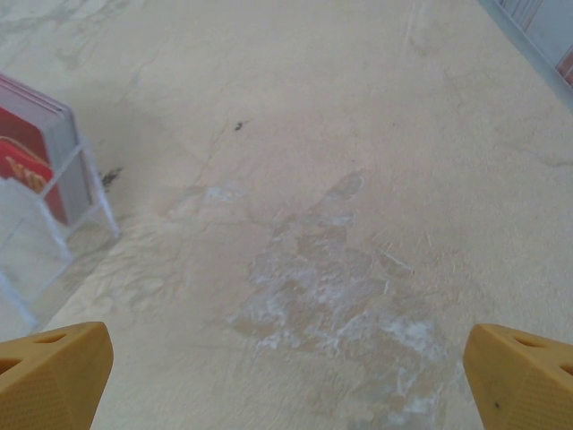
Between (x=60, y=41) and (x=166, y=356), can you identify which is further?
(x=60, y=41)

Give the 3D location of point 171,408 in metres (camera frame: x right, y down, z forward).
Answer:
(-0.053, 0.092, 0.164)

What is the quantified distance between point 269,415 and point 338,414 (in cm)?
3.2

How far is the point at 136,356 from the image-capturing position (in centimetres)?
17.7

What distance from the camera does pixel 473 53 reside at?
26.6cm

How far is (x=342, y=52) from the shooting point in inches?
10.85

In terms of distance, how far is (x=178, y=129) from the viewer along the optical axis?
248mm

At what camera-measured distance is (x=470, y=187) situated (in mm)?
211

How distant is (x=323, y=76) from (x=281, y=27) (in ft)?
0.230

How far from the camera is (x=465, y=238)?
19.5 cm

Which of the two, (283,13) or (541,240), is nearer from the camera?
(541,240)

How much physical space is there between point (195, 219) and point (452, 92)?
197mm

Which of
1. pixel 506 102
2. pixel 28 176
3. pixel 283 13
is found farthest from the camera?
pixel 283 13

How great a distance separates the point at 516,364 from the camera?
0.243 feet

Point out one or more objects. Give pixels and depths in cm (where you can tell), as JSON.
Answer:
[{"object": "cards", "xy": [28, 153], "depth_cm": 16.1}, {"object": "clear case", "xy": [53, 224]}]

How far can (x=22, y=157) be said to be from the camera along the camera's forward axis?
6.51 inches

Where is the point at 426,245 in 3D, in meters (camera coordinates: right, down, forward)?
(0.079, 0.018, 0.195)

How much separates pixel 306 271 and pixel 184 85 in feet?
0.572
